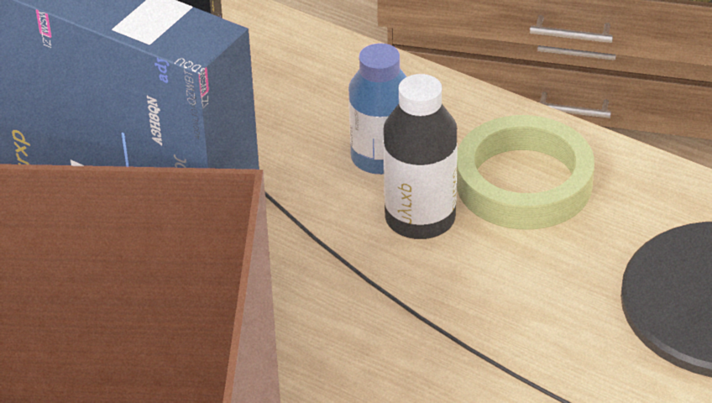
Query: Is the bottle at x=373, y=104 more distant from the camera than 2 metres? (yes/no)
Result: no
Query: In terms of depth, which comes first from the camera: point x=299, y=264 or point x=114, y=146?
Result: point x=114, y=146
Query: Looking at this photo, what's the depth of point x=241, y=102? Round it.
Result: 1.1 metres
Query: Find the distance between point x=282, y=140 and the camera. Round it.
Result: 1.5 metres
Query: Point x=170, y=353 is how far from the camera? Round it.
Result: 1.2 metres
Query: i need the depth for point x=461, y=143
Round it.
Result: 1.4 metres
